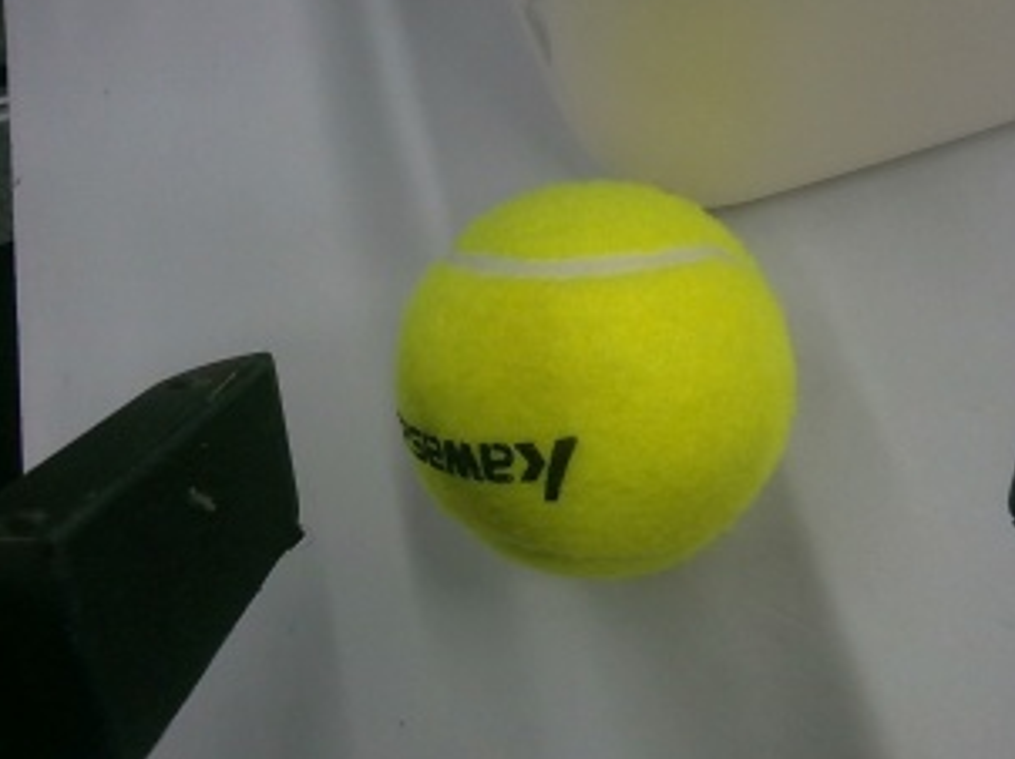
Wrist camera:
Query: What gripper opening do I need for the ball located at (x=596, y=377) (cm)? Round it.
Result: Approx. 6 centimetres.
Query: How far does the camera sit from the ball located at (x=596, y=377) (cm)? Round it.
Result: Approx. 10 centimetres.
